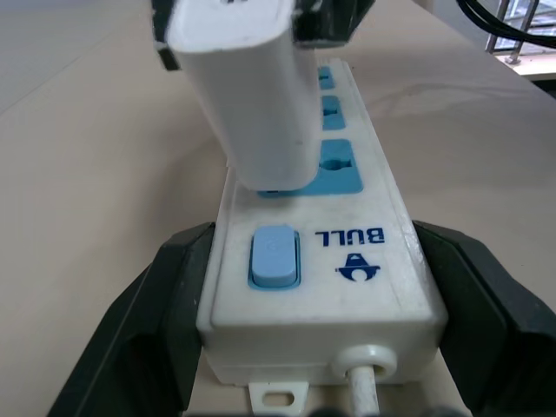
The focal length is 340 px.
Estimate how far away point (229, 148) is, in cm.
7.9
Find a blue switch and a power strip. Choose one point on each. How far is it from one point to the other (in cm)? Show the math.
Blue switch: pixel (274, 262), depth ≈ 8.4 cm
Power strip: pixel (363, 304), depth ≈ 7.8 cm
Difference in the image plane ≈ 2.2 cm
Depth difference = 8.4 - 7.8 = 0.6 cm
Total distance = sqrt(difference in the image plane^2 + depth difference^2) = sqrt(2.2^2 + 0.6^2) = 2.3 cm
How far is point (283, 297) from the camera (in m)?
0.08
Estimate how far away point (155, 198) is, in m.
0.15
